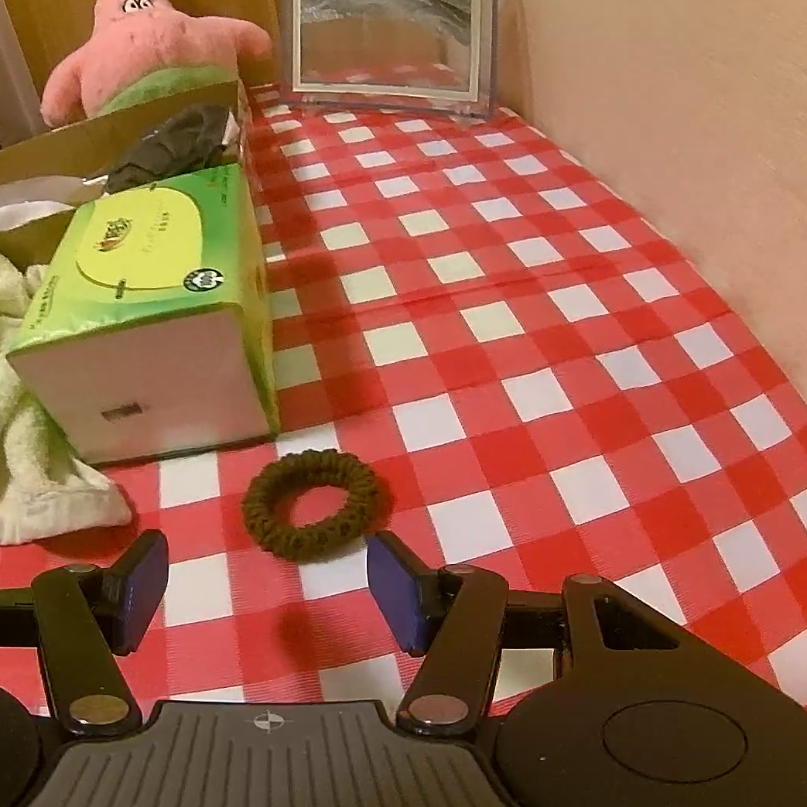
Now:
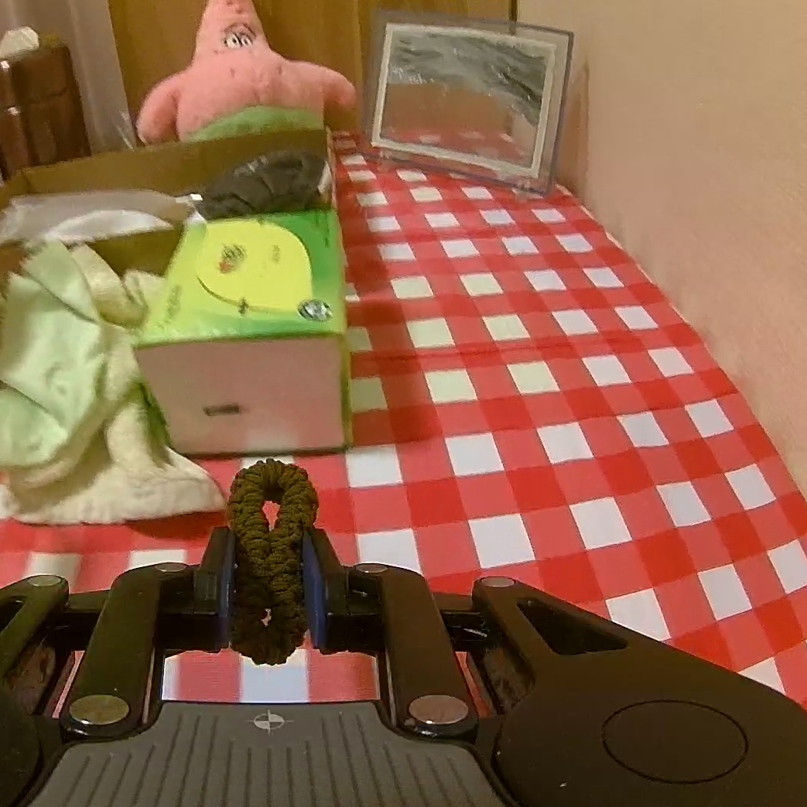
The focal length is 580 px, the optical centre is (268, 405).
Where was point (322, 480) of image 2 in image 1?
[248, 476]
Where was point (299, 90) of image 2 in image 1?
[207, 46]
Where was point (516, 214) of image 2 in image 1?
[458, 143]
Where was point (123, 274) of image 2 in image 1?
[25, 269]
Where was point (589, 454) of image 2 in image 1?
[567, 406]
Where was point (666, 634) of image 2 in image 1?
[683, 618]
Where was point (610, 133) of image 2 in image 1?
[551, 44]
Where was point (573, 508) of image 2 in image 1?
[555, 476]
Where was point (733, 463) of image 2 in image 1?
[739, 395]
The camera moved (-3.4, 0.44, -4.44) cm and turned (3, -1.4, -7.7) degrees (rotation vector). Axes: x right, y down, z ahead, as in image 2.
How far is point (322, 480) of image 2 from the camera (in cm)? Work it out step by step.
Match in image 1: (248, 476)
Lens distortion: small
Corrected for the turn = (248, 476) rotated by (-3, 1.4, 7.7) degrees = (251, 504)
Parallax in x = 251 − 322 = -71 px
Pixels from centre = 251 − 268 = -17 px
Depth = (focal length × move right − pixels from centre × move ahead) / parallax = (580 × (-3.4) − (-17) × (-4.44)) / (-71) = (-1972 − 75.48) / (-71) = -2047.48 / (-71) = 28.8 cm
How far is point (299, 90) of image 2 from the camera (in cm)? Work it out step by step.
Match in image 1: (207, 46)
Lens distortion: too large to triangulate
Depth ≈ 53.8 cm
